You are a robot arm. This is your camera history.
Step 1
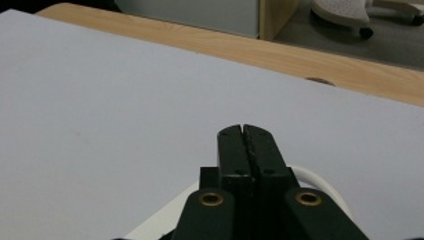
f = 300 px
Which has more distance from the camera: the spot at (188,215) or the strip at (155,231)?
the strip at (155,231)
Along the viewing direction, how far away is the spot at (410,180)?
22 centimetres
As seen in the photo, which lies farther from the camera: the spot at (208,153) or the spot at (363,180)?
the spot at (208,153)
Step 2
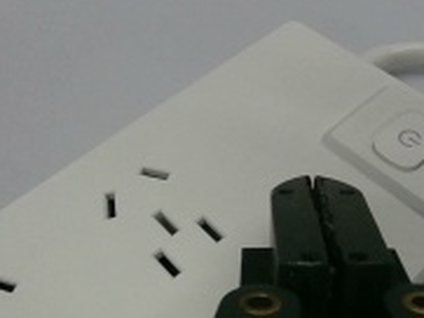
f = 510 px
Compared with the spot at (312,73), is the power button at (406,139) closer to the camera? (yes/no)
yes
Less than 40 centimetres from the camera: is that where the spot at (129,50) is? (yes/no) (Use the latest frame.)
yes
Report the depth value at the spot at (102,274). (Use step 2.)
12 centimetres
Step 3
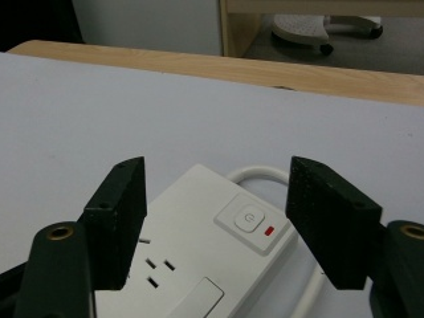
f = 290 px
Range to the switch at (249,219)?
17 centimetres
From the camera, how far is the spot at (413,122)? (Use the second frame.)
13 centimetres
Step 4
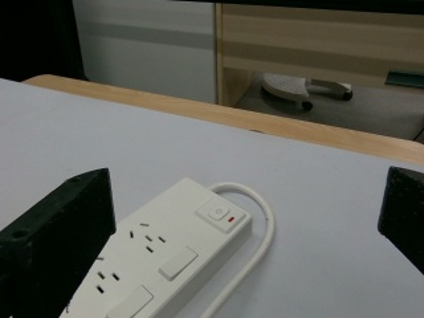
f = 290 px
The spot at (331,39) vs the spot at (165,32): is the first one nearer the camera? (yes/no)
yes
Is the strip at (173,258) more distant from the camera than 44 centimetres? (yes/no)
no
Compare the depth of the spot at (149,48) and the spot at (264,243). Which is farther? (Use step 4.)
the spot at (149,48)
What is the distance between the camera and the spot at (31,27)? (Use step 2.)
22 centimetres
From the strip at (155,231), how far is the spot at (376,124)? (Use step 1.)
21 centimetres
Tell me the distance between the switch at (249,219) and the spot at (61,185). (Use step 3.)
17 centimetres
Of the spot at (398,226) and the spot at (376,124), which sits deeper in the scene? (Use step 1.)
the spot at (376,124)
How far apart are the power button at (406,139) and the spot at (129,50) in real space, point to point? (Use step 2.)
12 centimetres
